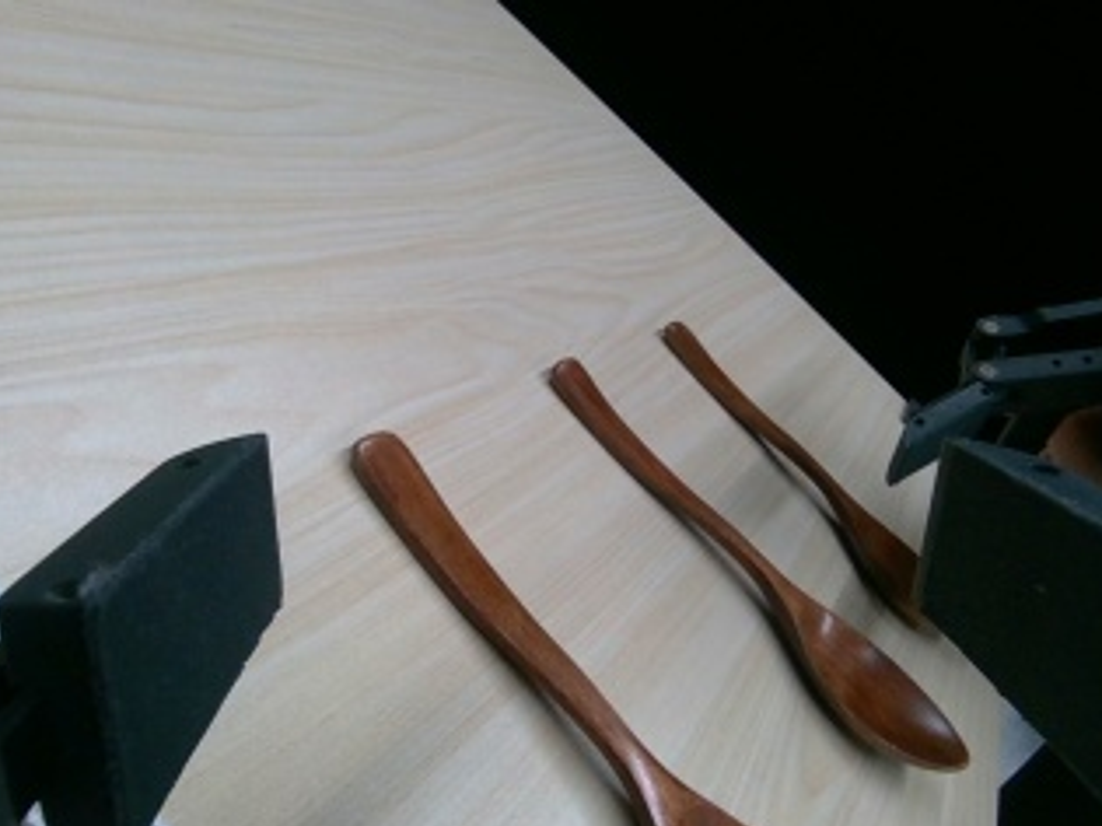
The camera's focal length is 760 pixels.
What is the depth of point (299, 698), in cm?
15.2
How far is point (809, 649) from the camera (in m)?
0.242
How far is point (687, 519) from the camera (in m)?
0.269
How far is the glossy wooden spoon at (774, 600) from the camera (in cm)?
24.3
